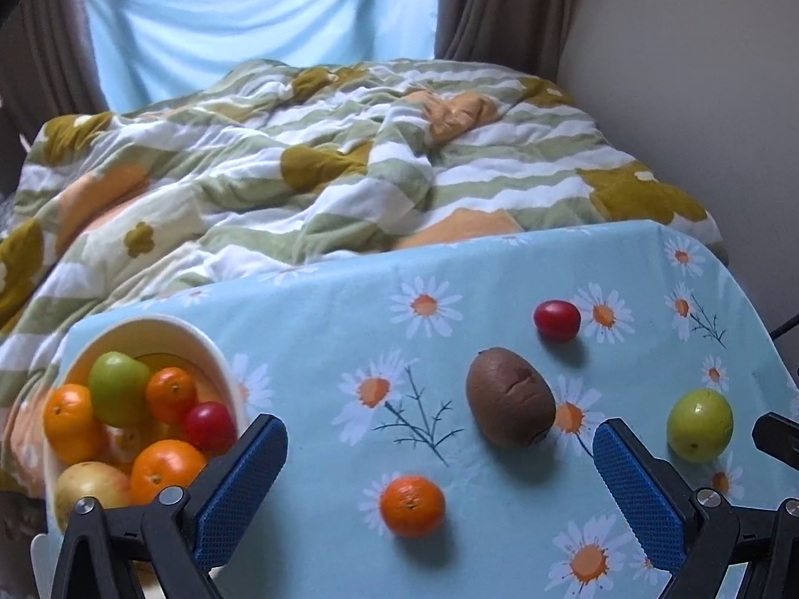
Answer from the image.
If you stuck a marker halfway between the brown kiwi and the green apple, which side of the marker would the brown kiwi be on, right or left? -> Left.
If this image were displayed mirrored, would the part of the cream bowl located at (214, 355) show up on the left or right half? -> Right.
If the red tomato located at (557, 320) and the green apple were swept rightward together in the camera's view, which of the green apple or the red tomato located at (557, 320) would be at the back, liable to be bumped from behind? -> The red tomato.
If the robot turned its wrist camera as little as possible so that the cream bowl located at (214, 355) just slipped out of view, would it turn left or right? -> Right.
